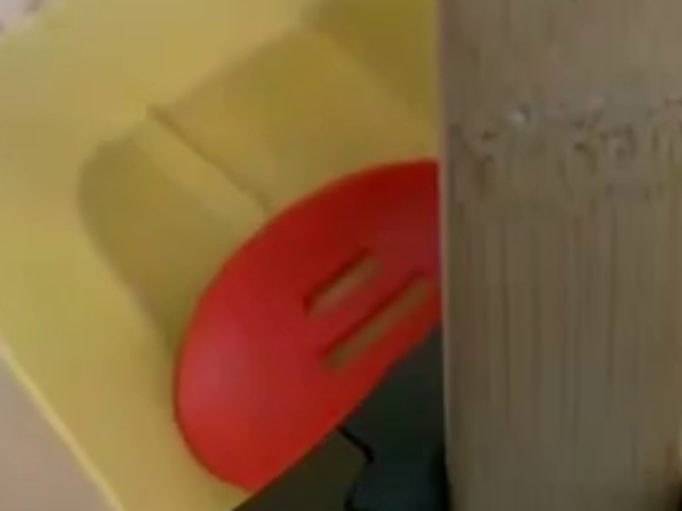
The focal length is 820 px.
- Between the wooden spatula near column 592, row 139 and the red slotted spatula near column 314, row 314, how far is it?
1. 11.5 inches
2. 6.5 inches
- 2. 6.5 inches
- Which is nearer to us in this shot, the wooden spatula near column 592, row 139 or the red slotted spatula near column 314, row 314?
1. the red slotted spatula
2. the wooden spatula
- 2. the wooden spatula
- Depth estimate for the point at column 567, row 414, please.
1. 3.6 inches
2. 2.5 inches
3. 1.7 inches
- 2. 2.5 inches
